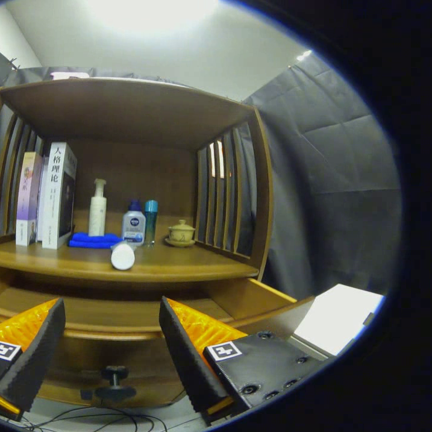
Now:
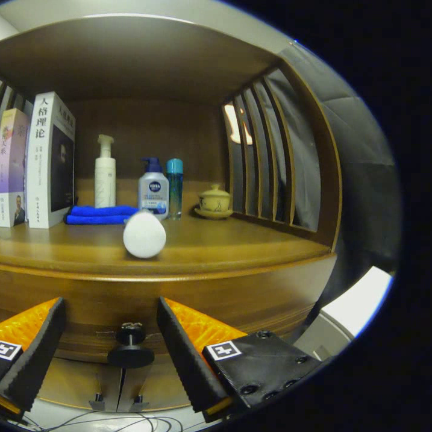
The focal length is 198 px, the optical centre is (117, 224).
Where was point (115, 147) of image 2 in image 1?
[107, 187]
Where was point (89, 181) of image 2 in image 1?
[84, 212]
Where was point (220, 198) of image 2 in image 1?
[185, 231]
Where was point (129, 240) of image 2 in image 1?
[114, 258]
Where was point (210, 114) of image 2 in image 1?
[187, 157]
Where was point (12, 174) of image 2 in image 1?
[30, 206]
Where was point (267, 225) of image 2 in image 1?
[218, 252]
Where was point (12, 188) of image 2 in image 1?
[30, 217]
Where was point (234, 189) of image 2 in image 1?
[199, 222]
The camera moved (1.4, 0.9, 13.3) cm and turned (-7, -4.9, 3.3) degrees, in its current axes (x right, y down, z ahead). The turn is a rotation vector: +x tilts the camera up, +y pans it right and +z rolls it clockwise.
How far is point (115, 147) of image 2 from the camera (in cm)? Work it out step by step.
In image 1: (107, 187)
Lens distortion: too large to triangulate
Estimated depth ≈ 47.9 cm
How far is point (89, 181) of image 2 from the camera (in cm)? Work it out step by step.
In image 1: (84, 212)
Lens distortion: too large to triangulate
Estimated depth ≈ 49.4 cm
